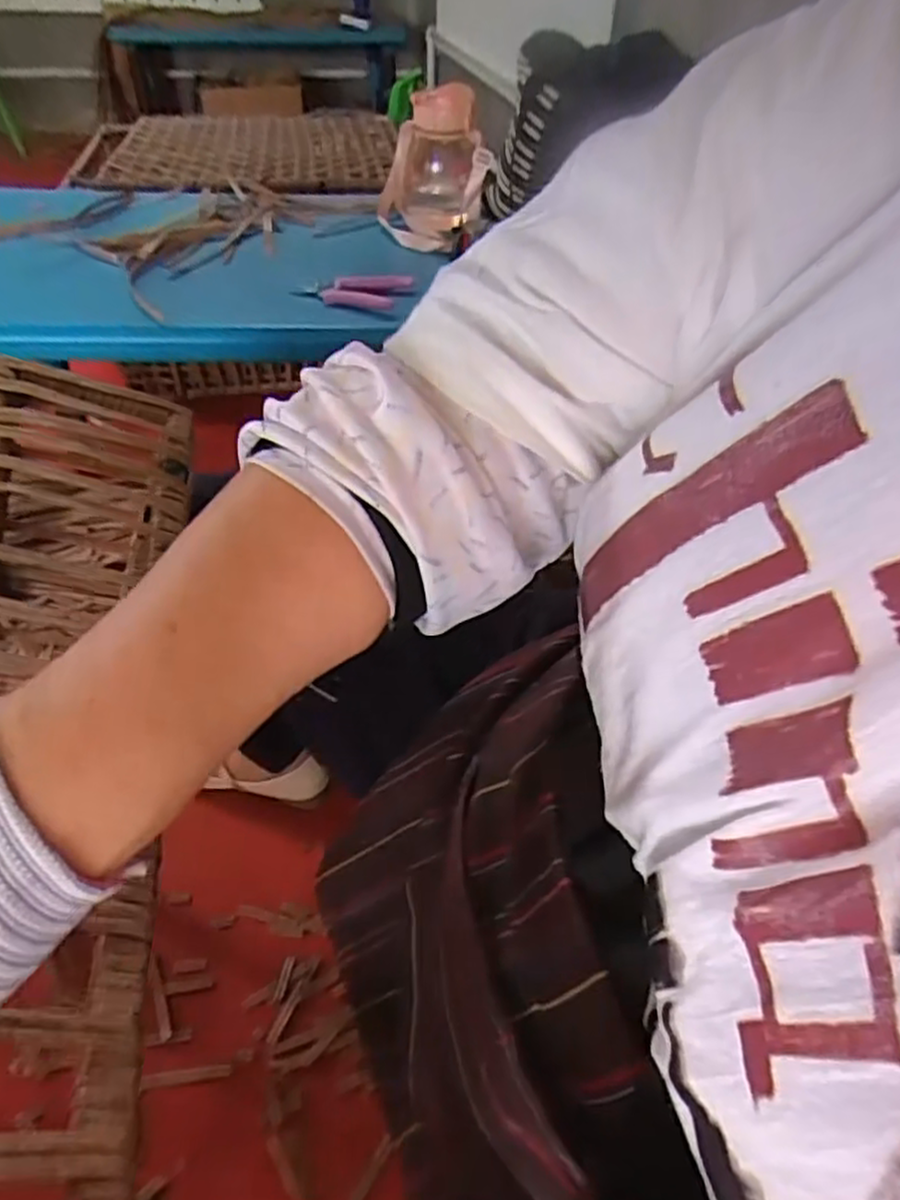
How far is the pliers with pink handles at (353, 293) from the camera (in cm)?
87.8
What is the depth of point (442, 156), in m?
0.91
